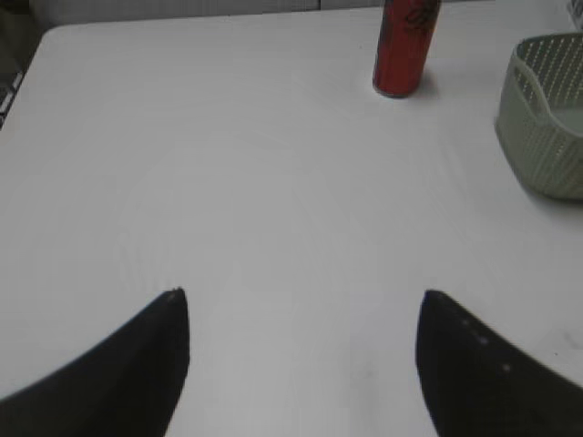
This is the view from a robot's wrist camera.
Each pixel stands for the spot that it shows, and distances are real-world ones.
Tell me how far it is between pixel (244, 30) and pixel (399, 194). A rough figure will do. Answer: Roughly 0.34 meters
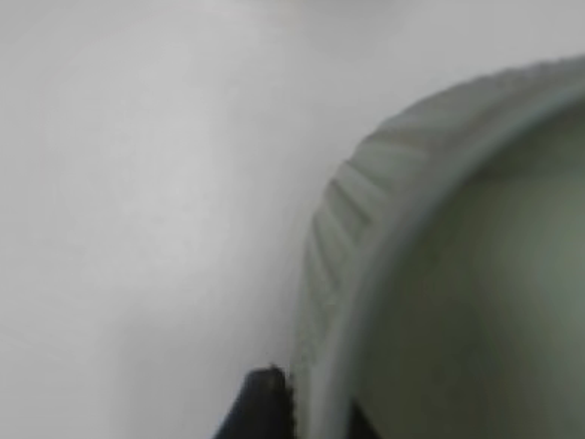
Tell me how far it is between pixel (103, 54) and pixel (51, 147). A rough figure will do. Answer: Roughly 0.03 meters
